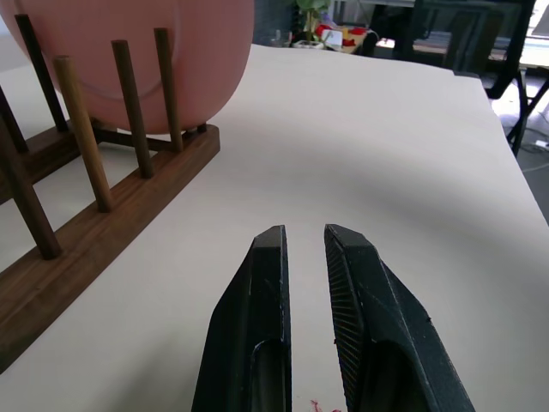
Query: What's the straight distance from point (218, 329) over to point (239, 27)? Report lengths in millimetres.
Result: about 191 mm
Query: What distance separates point (171, 392) from the camera? Report lengths in millimetres.
Result: about 125 mm
Query: is the camera less than 90 mm away from point (448, 223)
Result: no
